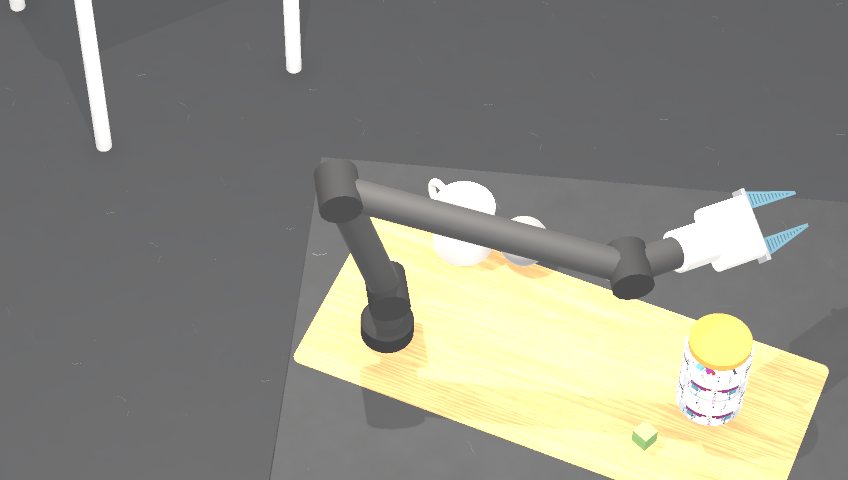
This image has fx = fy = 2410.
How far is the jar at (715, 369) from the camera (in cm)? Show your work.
Physical size ≈ 8.5 cm
Endpoints: (681, 362), (748, 376)
Size in pixels = √((748 − 681)² + (376 − 362)²) = 68 px
Depth = focal length × physical size / size in pixels = 2410 × 8.5 / 68 = 301.2 cm
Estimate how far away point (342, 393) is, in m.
3.081
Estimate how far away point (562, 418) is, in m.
3.063
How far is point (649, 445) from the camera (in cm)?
303.7
